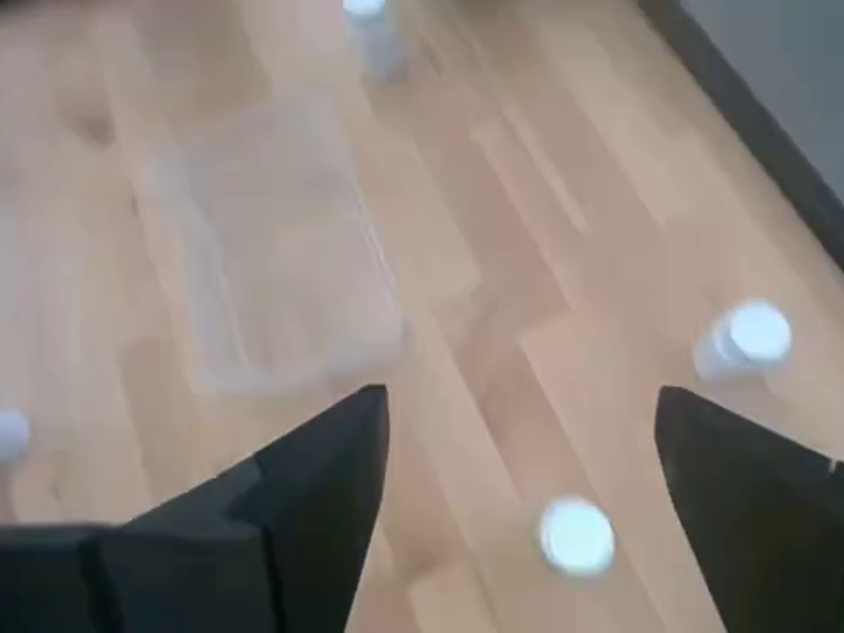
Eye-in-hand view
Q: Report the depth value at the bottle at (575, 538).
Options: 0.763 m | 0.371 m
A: 0.371 m
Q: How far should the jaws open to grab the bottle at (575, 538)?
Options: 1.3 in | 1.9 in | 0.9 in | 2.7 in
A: 1.9 in
